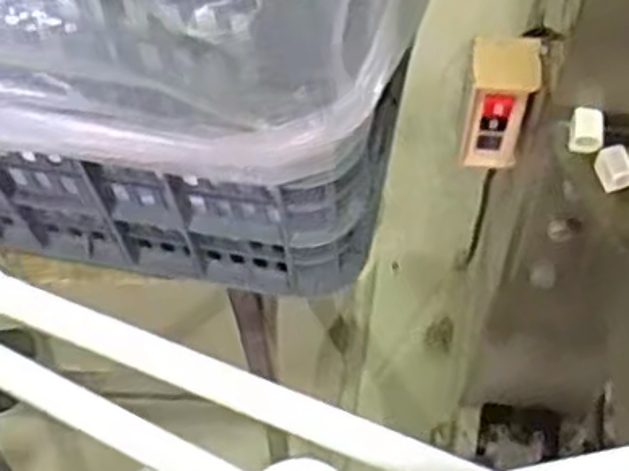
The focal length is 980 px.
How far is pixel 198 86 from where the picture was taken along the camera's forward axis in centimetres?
57.3

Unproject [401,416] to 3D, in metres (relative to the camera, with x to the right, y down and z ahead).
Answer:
(0.126, 0.262, 1.395)

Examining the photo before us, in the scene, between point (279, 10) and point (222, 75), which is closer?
point (279, 10)

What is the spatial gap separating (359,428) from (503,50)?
0.39 metres

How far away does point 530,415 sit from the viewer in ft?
4.11

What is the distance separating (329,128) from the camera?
60.3cm

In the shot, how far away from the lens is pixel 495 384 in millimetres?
1199

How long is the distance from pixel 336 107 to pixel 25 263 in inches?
15.34

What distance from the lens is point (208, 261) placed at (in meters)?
0.82

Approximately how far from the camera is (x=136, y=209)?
2.512 feet

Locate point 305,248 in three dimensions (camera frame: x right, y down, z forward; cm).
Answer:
(-0.6, 1.0, 75.8)

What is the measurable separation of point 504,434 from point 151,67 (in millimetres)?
836

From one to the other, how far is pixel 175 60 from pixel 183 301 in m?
0.80

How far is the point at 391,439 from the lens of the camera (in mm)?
384

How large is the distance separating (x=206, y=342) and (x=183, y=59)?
864 millimetres

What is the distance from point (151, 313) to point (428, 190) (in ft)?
1.86

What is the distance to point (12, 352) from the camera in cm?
42.7

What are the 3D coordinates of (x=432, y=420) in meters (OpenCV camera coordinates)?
(0.170, 0.266, 1.389)

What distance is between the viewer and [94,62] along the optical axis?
0.58 m
